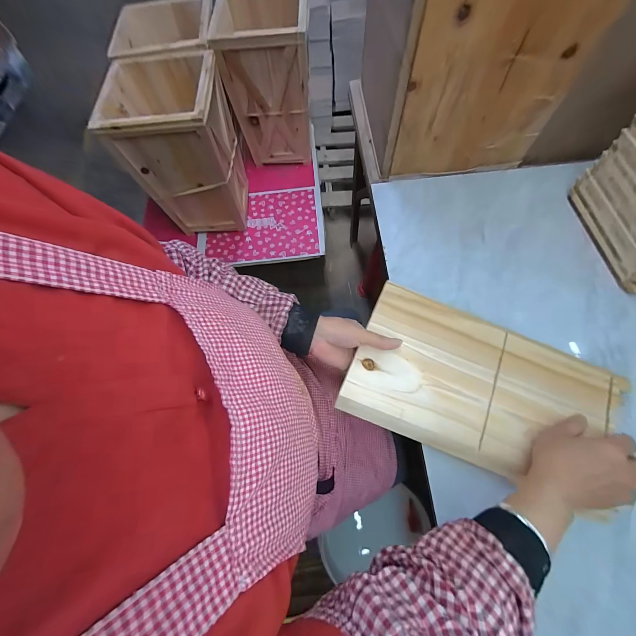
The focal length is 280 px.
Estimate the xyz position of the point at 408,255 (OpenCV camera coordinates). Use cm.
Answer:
(17.7, -12.1, 55.5)

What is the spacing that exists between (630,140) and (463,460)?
0.585 metres

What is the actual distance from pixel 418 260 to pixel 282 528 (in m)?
0.487

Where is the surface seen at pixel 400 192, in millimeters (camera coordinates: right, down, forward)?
(173, -263, 595)

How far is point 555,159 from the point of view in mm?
627

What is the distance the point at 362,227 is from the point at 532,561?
4.427 ft

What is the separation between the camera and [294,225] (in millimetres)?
946

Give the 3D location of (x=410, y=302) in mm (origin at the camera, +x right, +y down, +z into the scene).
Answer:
(154, -26, 477)

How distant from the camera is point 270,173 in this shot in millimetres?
1035

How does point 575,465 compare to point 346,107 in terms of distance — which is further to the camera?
point 346,107

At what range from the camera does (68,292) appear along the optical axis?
173 millimetres

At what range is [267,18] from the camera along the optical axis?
2.660 ft

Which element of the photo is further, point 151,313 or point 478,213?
point 478,213

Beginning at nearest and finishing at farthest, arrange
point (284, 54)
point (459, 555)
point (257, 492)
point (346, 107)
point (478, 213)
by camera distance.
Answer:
point (257, 492)
point (459, 555)
point (478, 213)
point (284, 54)
point (346, 107)

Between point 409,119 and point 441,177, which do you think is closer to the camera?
point 409,119

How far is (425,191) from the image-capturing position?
0.596m

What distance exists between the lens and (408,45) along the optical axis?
424mm

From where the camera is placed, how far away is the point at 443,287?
0.534 meters

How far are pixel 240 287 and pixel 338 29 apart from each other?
1607 mm

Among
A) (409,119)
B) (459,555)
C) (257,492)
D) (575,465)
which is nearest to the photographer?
(257,492)

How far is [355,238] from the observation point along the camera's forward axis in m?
1.449

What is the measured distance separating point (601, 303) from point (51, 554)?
0.725 meters

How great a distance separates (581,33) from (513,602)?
2.344ft
